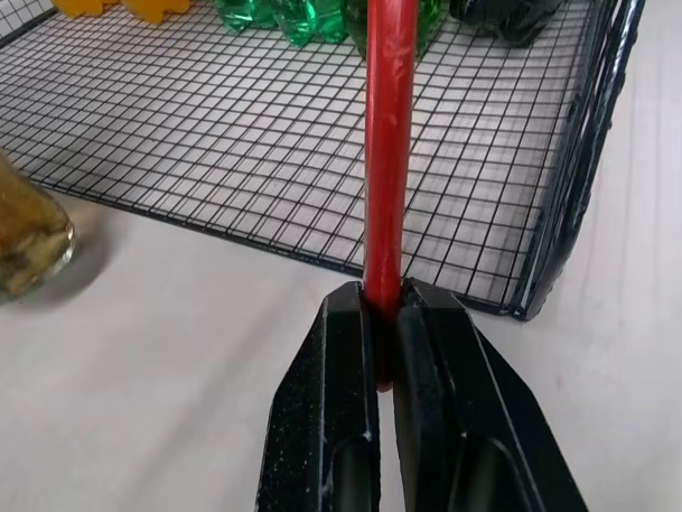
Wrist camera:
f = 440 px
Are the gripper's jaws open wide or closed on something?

The jaws are closed around a red rod-like object.

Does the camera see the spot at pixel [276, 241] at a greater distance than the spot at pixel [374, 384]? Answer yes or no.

Yes.

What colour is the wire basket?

Black

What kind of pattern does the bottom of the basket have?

It has a grid pattern made of thin crossing wires.

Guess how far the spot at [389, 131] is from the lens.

Roughly 7.4 centimeters.

